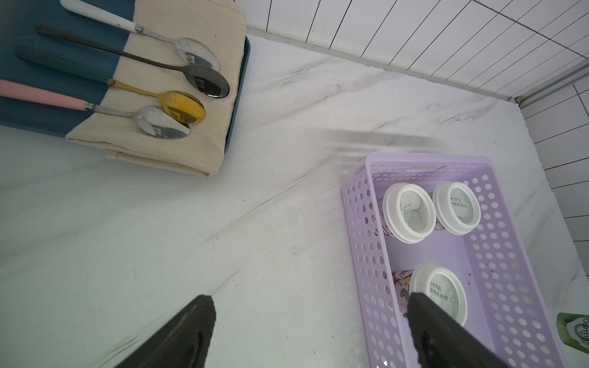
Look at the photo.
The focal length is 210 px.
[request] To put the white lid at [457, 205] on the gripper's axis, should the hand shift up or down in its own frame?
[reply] down
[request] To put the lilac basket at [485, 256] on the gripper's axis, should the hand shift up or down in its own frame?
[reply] down
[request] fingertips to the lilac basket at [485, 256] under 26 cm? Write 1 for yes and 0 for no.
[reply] 0
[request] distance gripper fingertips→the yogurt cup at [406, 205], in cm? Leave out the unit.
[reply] 21.9
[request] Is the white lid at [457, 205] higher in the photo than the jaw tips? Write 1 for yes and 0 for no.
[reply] 1
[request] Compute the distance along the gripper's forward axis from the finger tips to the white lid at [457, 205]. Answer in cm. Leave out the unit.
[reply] 19.1
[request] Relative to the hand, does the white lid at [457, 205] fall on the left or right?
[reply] right
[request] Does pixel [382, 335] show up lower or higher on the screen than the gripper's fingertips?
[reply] lower
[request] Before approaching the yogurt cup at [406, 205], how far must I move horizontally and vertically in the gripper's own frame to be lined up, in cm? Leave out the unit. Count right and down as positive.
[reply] 13.2, 5.5
